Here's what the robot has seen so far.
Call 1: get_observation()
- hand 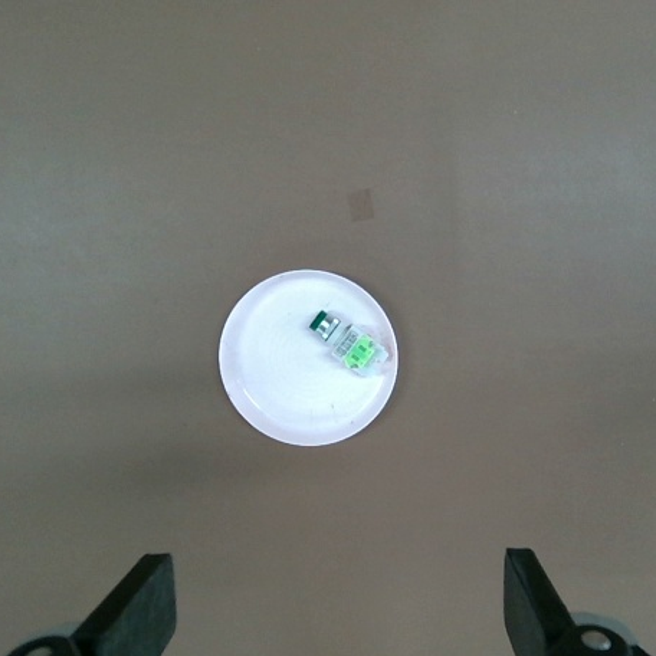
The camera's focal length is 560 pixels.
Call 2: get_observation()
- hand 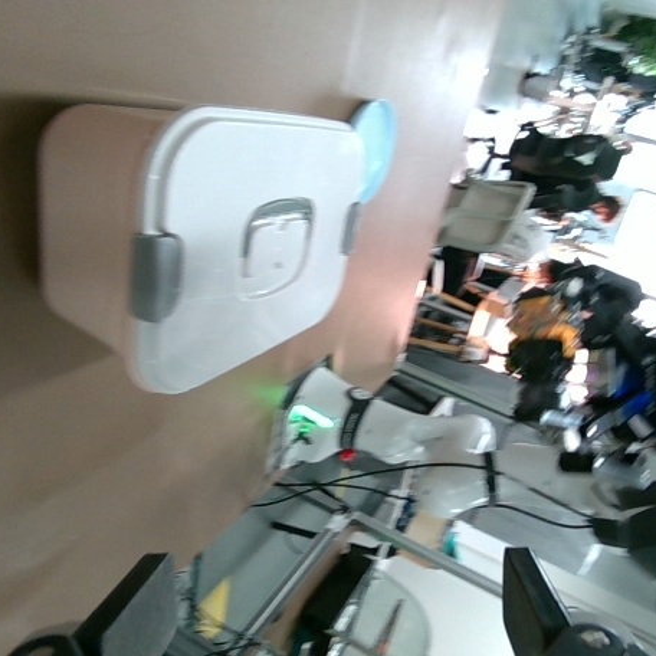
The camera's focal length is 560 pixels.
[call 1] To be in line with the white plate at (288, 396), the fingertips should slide 3.4 in left.
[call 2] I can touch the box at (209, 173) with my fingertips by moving 4.5 in left, 6.8 in up and 10.3 in forward.
